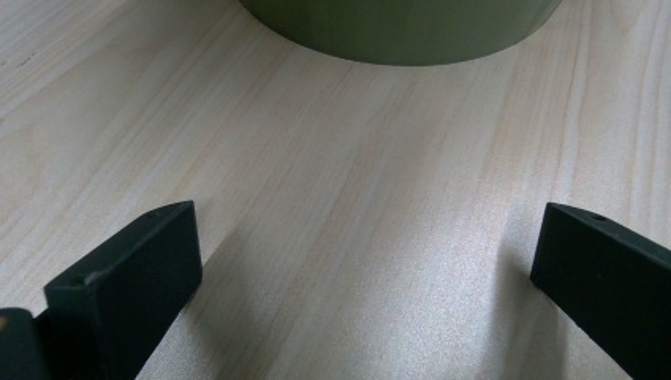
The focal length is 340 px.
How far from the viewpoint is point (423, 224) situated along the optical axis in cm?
10.6

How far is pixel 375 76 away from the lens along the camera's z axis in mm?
132

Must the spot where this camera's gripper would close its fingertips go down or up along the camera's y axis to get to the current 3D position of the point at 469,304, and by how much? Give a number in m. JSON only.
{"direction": "down", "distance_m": 0.024}

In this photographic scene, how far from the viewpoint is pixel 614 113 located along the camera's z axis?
0.125 m

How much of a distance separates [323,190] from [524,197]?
6.4cm

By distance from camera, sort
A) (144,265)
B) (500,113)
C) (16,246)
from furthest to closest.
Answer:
1. (500,113)
2. (16,246)
3. (144,265)

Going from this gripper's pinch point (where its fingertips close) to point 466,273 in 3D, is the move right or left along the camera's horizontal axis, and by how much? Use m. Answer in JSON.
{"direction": "right", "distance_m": 0.028}

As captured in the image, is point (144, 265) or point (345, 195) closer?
point (144, 265)

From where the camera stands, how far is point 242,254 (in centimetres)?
10.1

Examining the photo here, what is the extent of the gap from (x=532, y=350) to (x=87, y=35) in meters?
0.195

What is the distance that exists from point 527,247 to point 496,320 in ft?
0.081

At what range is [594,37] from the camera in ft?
0.468

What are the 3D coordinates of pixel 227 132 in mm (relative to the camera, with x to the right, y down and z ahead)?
(-38, -20, 120)

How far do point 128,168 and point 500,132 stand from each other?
0.128 meters

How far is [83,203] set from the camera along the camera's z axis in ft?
0.353

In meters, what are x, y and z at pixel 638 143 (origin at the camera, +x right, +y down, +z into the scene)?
(0.106, -0.016, 0.119)

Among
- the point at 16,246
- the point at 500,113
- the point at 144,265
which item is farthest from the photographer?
the point at 500,113

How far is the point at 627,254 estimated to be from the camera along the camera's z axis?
0.062 m

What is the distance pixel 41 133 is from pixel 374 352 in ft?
0.433

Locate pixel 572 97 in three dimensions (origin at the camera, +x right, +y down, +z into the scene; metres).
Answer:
(0.089, -0.035, 0.128)

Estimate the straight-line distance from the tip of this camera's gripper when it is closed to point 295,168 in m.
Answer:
0.027

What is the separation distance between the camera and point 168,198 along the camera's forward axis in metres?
0.109

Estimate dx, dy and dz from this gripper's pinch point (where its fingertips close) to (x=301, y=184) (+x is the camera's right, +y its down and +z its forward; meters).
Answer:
(-0.021, -0.009, -0.002)

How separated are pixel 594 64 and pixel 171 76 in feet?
0.545

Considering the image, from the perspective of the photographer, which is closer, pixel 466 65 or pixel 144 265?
pixel 144 265

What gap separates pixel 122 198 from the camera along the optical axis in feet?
0.356

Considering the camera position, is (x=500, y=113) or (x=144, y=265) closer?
(x=144, y=265)
